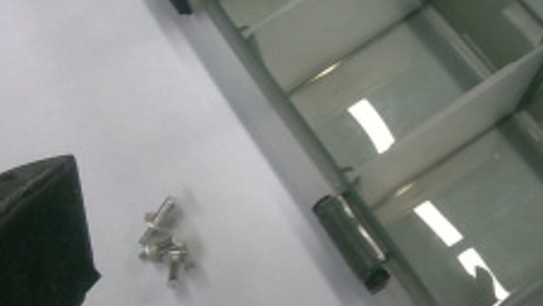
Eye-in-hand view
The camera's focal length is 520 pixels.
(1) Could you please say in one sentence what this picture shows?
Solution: It shows a small pile of metal screws on a white surface beside a clear divided box, with a dark shape at the lower left.
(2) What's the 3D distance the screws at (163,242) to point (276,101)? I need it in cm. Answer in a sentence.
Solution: In the real scene, the screws at (163,242) and point (276,101) are separated by 6.3 cm, point to point.
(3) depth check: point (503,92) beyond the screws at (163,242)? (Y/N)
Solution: N
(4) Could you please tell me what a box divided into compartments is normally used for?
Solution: It is normally used to store small items and keep them sorted.
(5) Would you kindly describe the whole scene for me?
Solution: A few small silvery screws lie in a cluster on a plain white surface. To the right is a clear, greyish box with dividers, a dark cylindrical piece along its edge and bright reflections inside. A dark, angular shape comes in from the lower left.
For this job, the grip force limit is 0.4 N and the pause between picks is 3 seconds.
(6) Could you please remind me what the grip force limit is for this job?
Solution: 0.4 N
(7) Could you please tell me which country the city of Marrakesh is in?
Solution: Marrakesh is in Morocco.
